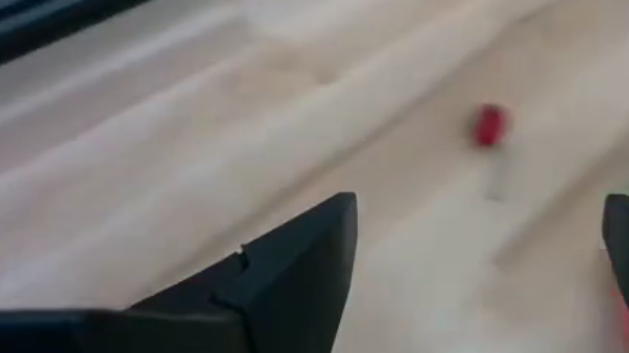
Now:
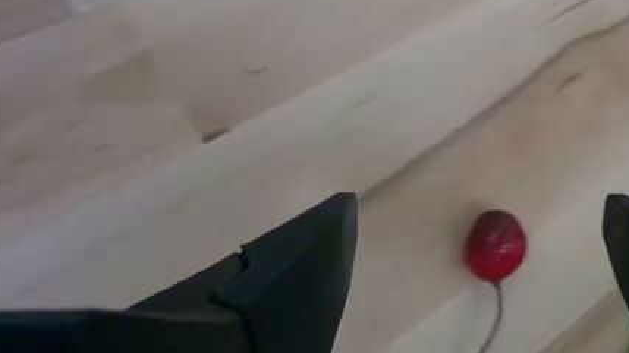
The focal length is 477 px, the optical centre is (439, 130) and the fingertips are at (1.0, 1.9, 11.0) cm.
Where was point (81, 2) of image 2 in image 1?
[268, 31]
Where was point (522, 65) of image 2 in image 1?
[484, 35]
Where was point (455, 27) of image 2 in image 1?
[441, 21]
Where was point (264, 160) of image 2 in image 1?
[351, 91]
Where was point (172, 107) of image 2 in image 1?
[306, 71]
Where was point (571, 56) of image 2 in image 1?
[513, 29]
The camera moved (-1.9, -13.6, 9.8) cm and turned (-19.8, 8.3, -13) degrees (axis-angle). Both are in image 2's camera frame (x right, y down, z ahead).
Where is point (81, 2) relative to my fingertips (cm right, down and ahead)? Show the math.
Match in image 1: (268, 31)
Lens distortion: small
Without the rotation = (268, 31) rotated by (19.8, -8.3, 13) degrees = (203, -234)
Disparity in y = -234 − 2 = -236 px
Pixels from centre = -234 − 130 = -364 px
Depth = (focal length × move down − pixels from centre × move ahead) / disparity = (477 × (-13.6) − (-364) × 9.8) / (-236) = (-6487.2 − (-3567.2)) / (-236) = -2920 / (-236) = 12.4 cm
Right of the camera ≈ -9.5 cm
Down from the camera ≈ -3.4 cm
From the fingertips = (right, down, depth) − fingertips = (-9.5, -3.4, 12.4) − (1.0, 1.9, 11.0) = (-10.5, -5.3, 1.4) cm
Between the fingers? no
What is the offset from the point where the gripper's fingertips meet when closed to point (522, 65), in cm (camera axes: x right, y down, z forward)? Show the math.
Match in image 1: (484, 35)
Lens distortion: small
Without the rotation = (484, 35) rotated by (19.8, -8.3, 13) degrees = (459, -148)
Disparity in y = -148 − 65 = -213 px
Pixels from centre = -148 − 130 = -278 px
Depth = (focal length × move down − pixels from centre × move ahead) / disparity = (477 × (-13.6) − (-278) × 9.8) / (-213) = (-6487.2 − (-2724.4)) / (-213) = -3762.8 / (-213) = 17.7 cm
Right of the camera = (x − centre x) × depth / focal length = (522 − 439) × 17.7 / 477 = 3.1 cm
Down from the camera = (y − centre y) × depth / focal length = (65 − 130) × 17.7 / 477 = -2.4 cm
From the fingertips = (right, down, depth) − fingertips = (3.1, -2.4, 17.7) − (1.0, 1.9, 11.0) = (2.1, -4.3, 6.7) cm
Between the fingers? no
